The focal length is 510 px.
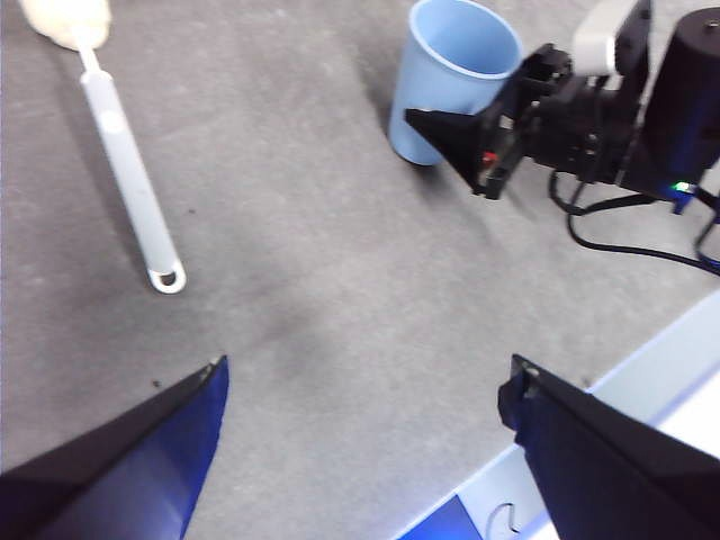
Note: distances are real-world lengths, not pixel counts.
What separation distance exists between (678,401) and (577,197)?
200 mm

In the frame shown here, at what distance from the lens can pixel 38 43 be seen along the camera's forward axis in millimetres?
373

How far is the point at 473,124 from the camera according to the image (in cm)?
34.8

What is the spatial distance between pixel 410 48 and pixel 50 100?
0.836 feet

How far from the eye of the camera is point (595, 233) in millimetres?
479

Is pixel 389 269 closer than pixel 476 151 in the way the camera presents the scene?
No

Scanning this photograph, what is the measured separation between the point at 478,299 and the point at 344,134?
0.581 feet

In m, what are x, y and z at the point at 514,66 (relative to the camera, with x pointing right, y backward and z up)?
(0.106, -0.373, 0.148)

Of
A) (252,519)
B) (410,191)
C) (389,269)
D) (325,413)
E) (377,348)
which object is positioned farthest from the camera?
(410,191)

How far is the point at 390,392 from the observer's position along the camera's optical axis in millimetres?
355

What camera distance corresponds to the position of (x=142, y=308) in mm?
324

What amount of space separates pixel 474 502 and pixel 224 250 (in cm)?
30.1

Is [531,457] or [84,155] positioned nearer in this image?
[531,457]

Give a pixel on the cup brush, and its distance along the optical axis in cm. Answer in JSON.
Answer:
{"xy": [124, 180], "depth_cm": 33.6}

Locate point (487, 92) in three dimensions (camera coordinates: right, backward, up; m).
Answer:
(0.083, -0.358, 0.124)

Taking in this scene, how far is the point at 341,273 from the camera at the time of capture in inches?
14.89

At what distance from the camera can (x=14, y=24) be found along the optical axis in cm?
37.1

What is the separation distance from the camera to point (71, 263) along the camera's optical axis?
0.321 meters
